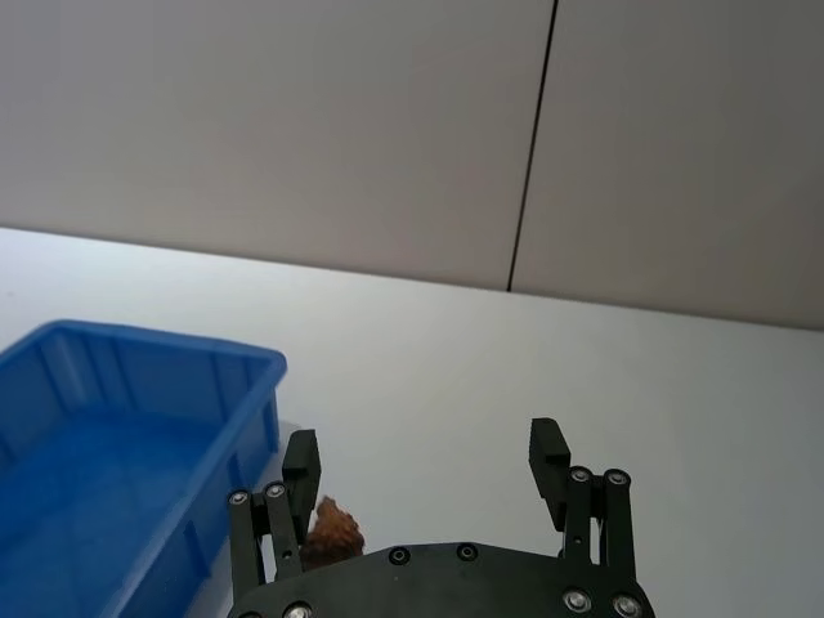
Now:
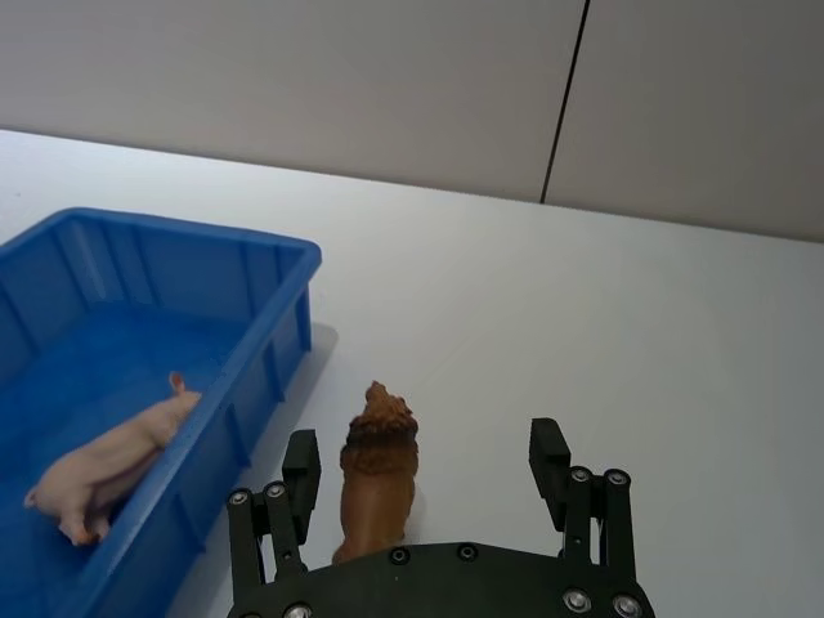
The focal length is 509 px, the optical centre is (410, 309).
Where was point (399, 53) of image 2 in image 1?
[368, 161]
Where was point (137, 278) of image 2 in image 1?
[115, 384]
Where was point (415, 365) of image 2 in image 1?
[377, 462]
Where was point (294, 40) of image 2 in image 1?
[272, 151]
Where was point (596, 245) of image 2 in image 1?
[557, 332]
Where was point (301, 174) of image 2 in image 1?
[280, 268]
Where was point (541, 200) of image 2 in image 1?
[507, 287]
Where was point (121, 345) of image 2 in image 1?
[97, 451]
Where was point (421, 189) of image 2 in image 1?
[393, 281]
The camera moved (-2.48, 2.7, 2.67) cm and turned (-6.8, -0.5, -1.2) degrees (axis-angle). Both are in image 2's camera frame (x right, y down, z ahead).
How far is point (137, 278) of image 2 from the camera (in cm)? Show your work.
In image 1: (115, 384)
Lens distortion: small
With the camera's turn undone = (115, 384) rotated by (6.8, 0.5, 1.2) degrees = (123, 317)
Shift in y = 317 - 278 = 39 px
Pixels from centre = 317 - 309 = 8 px
Depth = (focal length × move down - pixels from centre × move ahead) / shift = (509 × 2.7 - 8 × 2.67) / 39 = (1374.3 - 21.36) / 39 = 1352.94 / 39 = 34.7 cm
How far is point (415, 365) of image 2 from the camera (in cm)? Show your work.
In image 1: (377, 462)
Lens distortion: small
With the camera's turn undone = (377, 462) rotated by (6.8, 0.5, 1.2) degrees = (380, 397)
Shift in x = 380 - 415 = -35 px
Pixels from centre = 380 - 410 = -30 px
Depth = (focal length × move right - pixels from centre × move ahead) / shift = (509 × (-2.48) - (-30) × 2.67) / (-35) = (-1262.32 - (-80.1)) / (-35) = -1182.22 / (-35) = 33.8 cm
